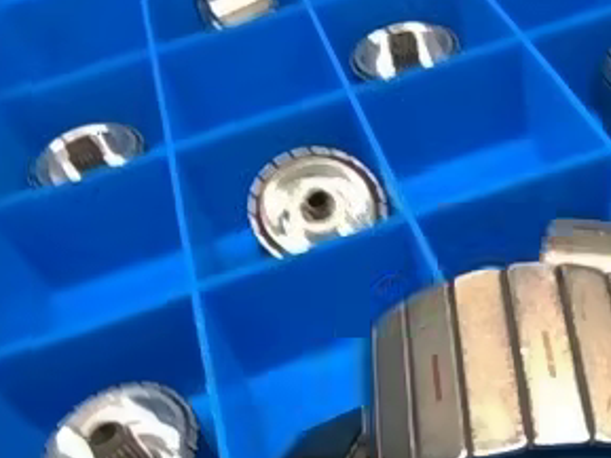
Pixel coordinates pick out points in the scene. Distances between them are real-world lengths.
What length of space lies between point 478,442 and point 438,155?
0.183m

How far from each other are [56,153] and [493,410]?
20.9 cm

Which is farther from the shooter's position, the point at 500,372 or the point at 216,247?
the point at 216,247

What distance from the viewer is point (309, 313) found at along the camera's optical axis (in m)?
0.209

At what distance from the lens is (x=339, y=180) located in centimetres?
22.6

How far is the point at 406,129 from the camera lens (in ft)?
0.810

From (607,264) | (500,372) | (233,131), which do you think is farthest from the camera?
(233,131)

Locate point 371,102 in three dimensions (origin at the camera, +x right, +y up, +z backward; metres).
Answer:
(0.019, 0.036, -0.239)

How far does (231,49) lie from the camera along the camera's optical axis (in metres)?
0.271

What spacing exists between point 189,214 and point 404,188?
0.219 ft

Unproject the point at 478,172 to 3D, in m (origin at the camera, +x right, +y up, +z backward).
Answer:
(0.053, 0.018, -0.252)

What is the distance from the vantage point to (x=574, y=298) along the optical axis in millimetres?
90

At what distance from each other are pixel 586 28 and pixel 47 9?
181mm

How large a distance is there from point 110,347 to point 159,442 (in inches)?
1.12

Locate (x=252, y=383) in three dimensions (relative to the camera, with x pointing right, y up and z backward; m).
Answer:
(-0.013, -0.040, -0.216)

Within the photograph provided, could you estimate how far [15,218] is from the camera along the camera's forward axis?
23.9 centimetres

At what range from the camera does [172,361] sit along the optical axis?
0.683ft

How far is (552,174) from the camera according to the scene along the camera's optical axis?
19.8 centimetres

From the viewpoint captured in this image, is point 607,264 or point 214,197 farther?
point 214,197

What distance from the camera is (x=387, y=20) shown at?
274mm

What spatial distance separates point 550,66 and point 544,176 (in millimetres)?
41

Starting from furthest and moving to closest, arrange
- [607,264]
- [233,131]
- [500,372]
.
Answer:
[233,131], [607,264], [500,372]

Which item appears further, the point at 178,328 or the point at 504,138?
the point at 504,138
